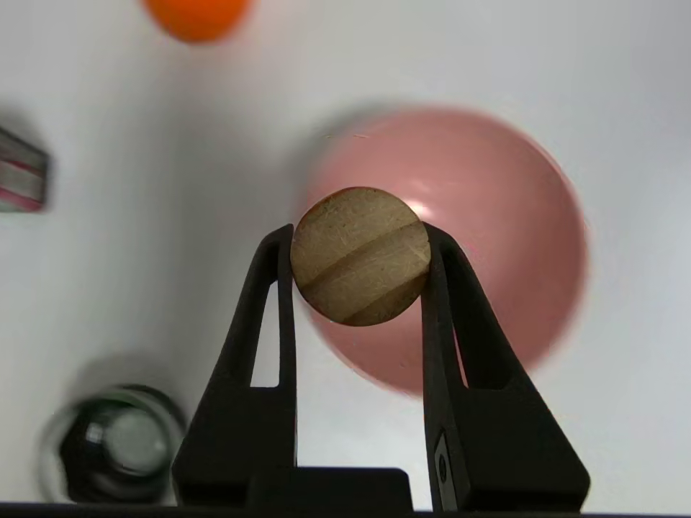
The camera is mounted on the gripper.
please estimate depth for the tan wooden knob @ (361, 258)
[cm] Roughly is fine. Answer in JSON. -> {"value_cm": 11}
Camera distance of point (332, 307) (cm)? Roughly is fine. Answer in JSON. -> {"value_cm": 11}
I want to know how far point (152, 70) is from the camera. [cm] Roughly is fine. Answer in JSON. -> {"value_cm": 33}
